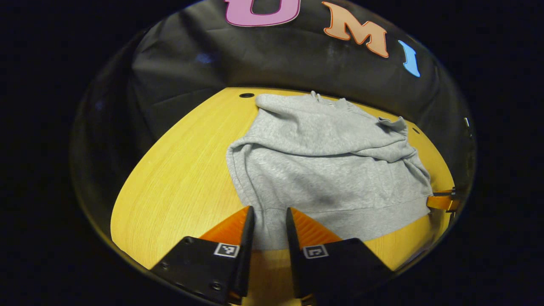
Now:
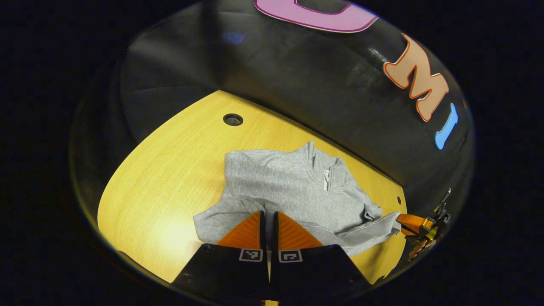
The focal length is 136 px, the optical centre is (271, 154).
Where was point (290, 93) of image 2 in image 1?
[279, 68]
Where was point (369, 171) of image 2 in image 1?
[370, 110]
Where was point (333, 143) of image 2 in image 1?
[328, 96]
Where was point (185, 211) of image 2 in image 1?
[232, 134]
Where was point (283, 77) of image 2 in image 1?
[270, 59]
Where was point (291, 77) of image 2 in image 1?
[275, 58]
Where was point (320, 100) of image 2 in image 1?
[301, 66]
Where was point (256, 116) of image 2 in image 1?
[263, 91]
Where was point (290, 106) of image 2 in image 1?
[284, 77]
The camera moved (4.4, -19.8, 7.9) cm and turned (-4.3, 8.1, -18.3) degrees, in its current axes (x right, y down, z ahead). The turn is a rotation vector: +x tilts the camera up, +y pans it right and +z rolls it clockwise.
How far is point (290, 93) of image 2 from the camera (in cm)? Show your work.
Same point in image 1: (279, 68)
Lens distortion: too large to triangulate
Depth ≈ 31.9 cm
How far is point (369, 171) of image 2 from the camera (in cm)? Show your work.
Same point in image 1: (370, 110)
Lens distortion: too large to triangulate
Depth ≈ 43.0 cm
